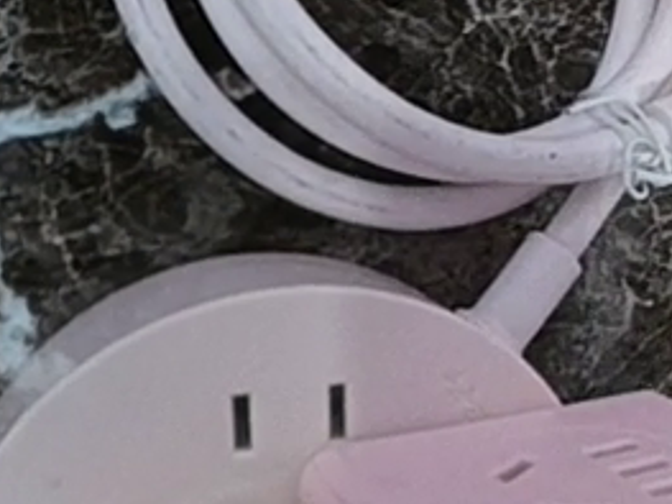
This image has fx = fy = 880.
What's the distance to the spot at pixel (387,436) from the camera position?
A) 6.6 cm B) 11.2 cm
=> B
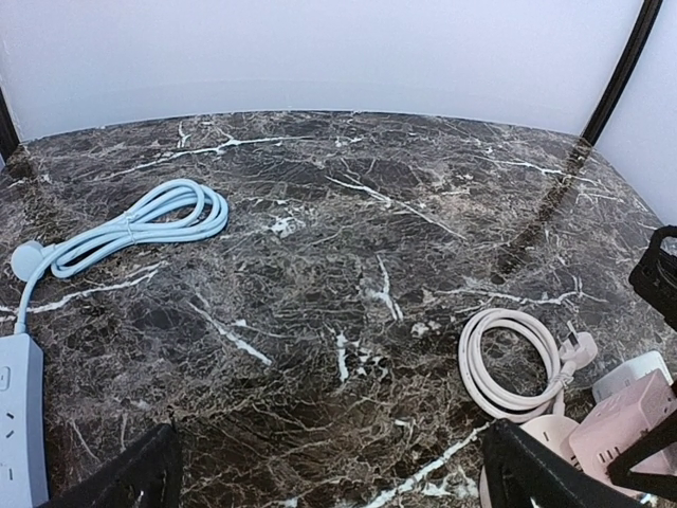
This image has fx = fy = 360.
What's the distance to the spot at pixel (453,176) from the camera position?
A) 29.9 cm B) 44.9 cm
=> B
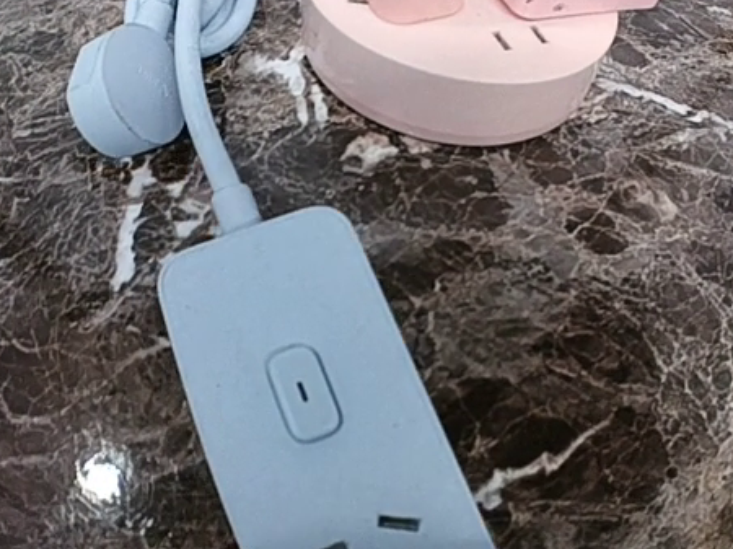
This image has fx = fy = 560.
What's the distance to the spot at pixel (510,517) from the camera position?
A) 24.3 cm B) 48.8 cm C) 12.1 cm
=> C
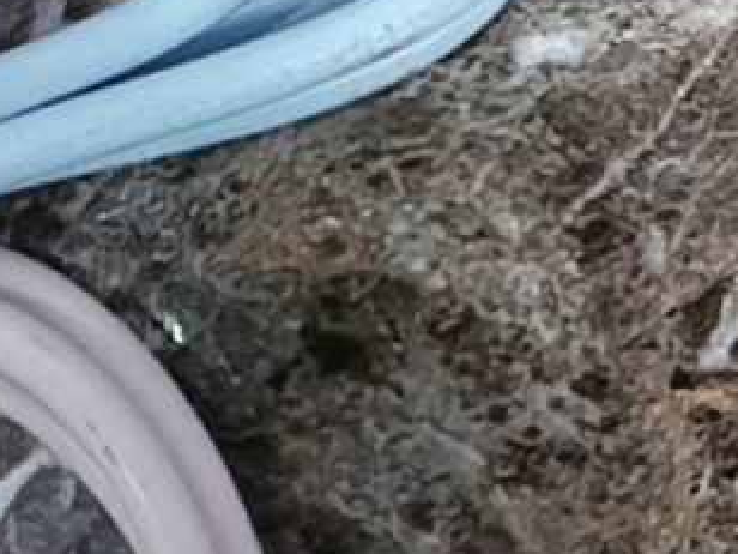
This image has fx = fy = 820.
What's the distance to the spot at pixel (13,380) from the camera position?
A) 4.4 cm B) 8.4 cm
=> B
